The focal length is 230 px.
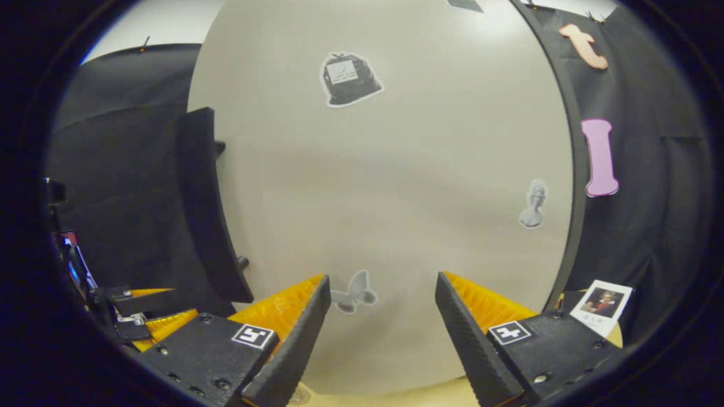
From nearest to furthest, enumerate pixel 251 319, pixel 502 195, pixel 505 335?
pixel 505 335, pixel 251 319, pixel 502 195

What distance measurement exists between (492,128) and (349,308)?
0.761 feet

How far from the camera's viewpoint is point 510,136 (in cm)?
15.6

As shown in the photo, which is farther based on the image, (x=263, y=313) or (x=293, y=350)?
(x=263, y=313)

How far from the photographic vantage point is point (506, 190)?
0.167 meters

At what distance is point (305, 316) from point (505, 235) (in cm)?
17.9

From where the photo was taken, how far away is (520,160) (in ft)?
0.522

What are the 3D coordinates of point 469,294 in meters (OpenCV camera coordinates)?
(0.061, 0.061, 0.110)

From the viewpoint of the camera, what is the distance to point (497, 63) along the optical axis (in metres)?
0.141

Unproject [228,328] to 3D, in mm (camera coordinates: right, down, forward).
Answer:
(-57, 61, 68)

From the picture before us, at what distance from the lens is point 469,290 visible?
0.114 meters

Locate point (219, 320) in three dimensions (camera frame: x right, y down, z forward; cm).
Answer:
(-6.4, 6.0, 7.2)

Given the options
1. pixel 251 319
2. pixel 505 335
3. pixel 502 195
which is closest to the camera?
pixel 505 335

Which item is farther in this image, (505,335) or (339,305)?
(339,305)

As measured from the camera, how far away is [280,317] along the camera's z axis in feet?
0.311

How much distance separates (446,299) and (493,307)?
36mm

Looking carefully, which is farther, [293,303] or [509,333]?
[293,303]

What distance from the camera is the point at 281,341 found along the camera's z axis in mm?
74

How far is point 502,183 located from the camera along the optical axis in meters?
0.166

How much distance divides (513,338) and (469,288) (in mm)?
59

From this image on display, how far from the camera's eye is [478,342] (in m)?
0.067

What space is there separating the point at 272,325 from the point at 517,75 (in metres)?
0.282

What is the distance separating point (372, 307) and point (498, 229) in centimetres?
14.6
